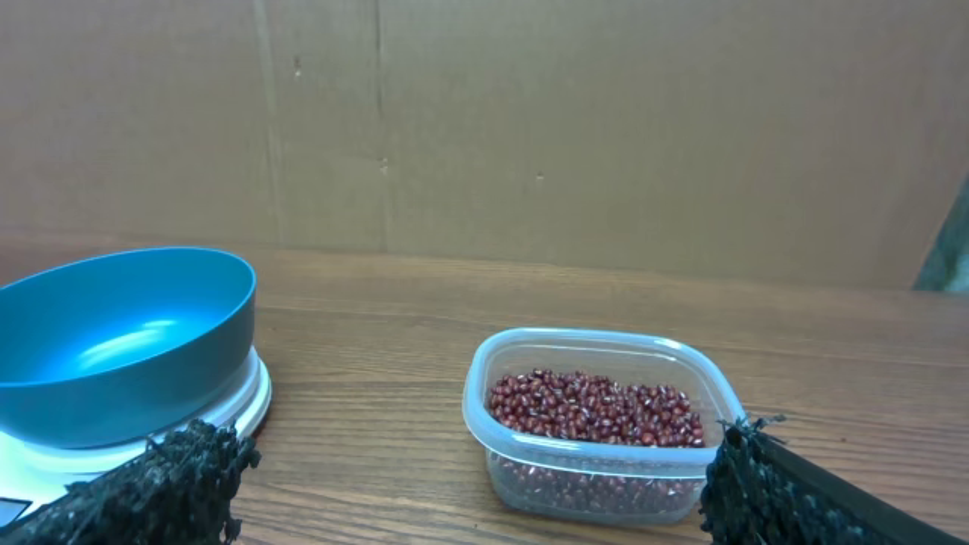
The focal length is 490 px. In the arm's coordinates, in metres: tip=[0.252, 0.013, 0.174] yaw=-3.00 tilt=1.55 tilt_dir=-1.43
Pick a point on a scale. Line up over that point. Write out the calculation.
Scale: at (41, 468)
Spot straight below the gripper: below the image
Error right in the image ≈ -0.243 m
Error up in the image ≈ 0.128 m
Image right, in the arm's axes = (cos(yaw), sin(yaw)) = (cos(-3.00), sin(-3.00)) = (-0.990, -0.141)
Image up, in the arm's axes = (-sin(yaw), cos(yaw)) = (0.141, -0.990)
Move = error right × image right + error up × image up = -0.243 × (-0.990, -0.141) + 0.128 × (0.141, -0.990) = (0.259, -0.092) m
New position = tip + move = (0.252, 0.013) + (0.259, -0.092) = (0.511, -0.079) m
Length of the move = √(0.259² + (-0.092)²) = 0.275 m
Lined up before moving (within 0.02 m)? 0.275 ≥ 0.02, so no
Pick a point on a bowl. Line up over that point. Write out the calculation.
Bowl: at (126, 332)
Spot straight below the gripper: below the image
Error right in the image ≈ -0.268 m
Error up in the image ≈ 0.243 m
Image right, in the arm's axes = (cos(yaw), sin(yaw)) = (cos(-3.00), sin(-3.00)) = (-0.990, -0.141)
Image up, in the arm's axes = (-sin(yaw), cos(yaw)) = (0.141, -0.990)
Move = error right × image right + error up × image up = -0.268 × (-0.990, -0.141) + 0.243 × (0.141, -0.990) = (0.300, -0.203) m
New position = tip + move = (0.252, 0.013) + (0.300, -0.203) = (0.552, -0.190) m
Length of the move = √(0.300² + (-0.203)²) = 0.362 m
Lined up before moving (within 0.02 m)? 0.362 ≥ 0.02, so no
